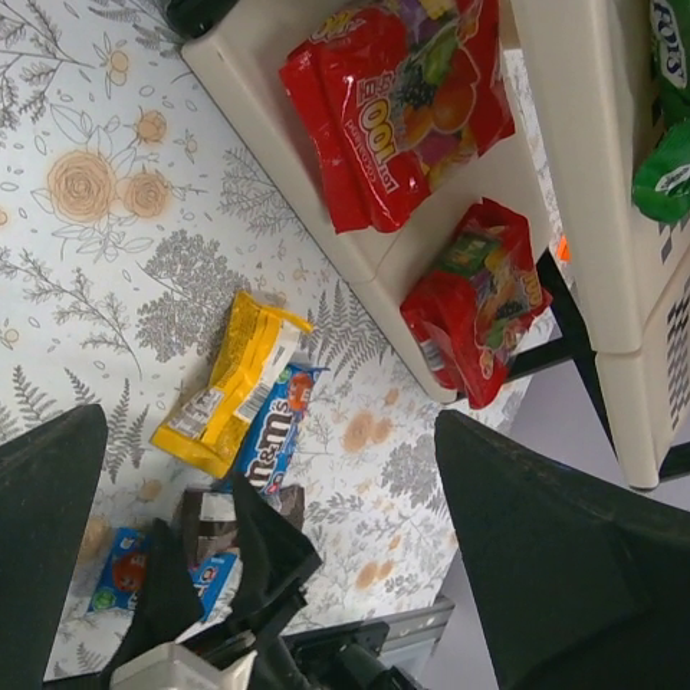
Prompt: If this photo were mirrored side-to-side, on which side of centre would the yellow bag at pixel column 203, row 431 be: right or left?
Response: right

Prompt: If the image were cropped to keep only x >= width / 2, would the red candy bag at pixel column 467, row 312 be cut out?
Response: no

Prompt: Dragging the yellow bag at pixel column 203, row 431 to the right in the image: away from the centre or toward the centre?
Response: toward the centre

